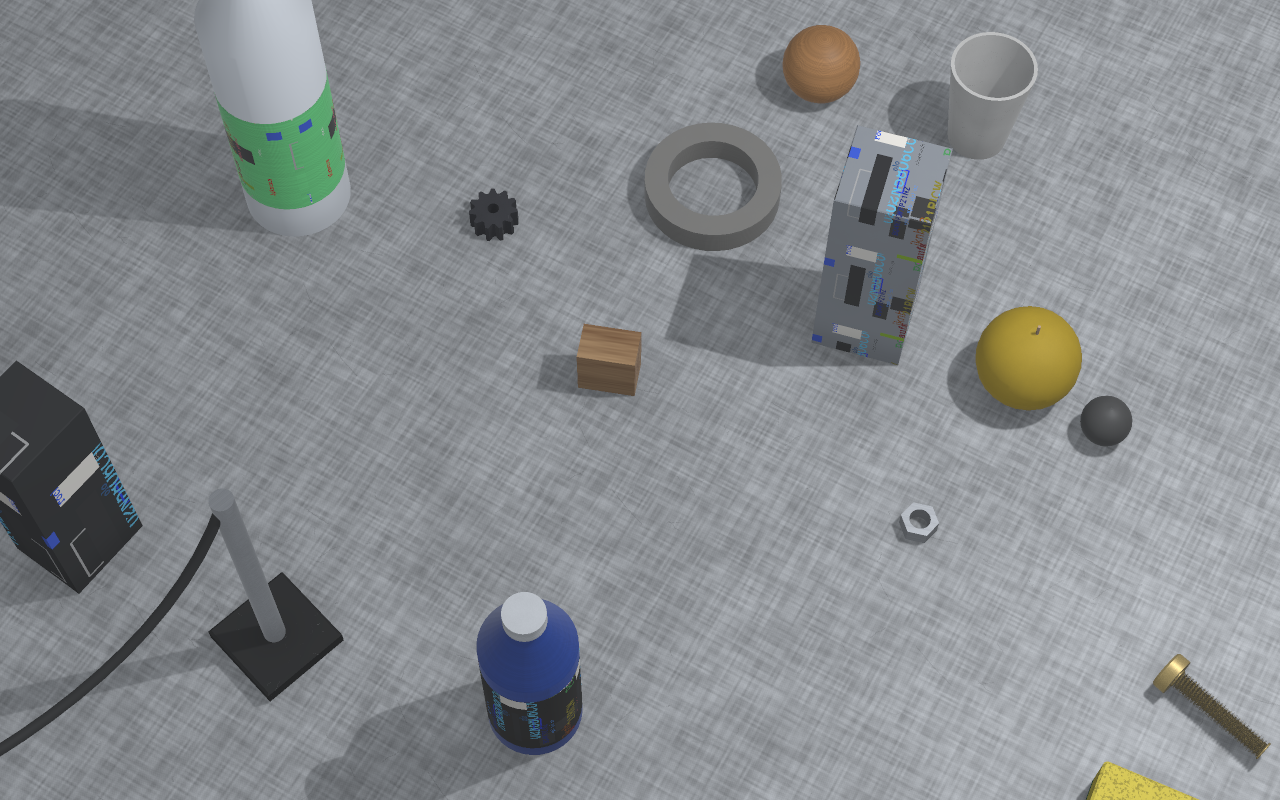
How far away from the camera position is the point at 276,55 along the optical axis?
1465 mm

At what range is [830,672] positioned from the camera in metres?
1.479

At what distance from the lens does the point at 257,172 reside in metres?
1.590

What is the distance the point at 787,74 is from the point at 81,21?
24.81 inches

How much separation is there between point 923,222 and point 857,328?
166mm

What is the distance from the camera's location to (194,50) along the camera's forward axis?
1760 mm

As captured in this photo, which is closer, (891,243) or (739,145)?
(891,243)

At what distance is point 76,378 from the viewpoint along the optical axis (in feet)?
5.242

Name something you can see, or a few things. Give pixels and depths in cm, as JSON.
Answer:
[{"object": "nut", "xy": [921, 513], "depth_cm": 153.5}, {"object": "box", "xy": [58, 482], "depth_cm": 139.3}]

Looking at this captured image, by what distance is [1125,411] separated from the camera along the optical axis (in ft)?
5.075

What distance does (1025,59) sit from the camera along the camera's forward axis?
1649mm

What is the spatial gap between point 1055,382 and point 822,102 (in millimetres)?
342

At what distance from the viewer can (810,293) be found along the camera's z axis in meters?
1.640

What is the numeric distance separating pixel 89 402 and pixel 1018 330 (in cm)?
73.4

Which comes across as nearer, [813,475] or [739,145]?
[813,475]

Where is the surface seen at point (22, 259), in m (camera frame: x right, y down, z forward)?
(-0.512, -0.116, 1.652)

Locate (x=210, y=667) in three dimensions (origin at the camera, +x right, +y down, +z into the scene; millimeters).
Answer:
(-319, 198, 1479)

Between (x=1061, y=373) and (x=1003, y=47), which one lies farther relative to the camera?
(x=1003, y=47)
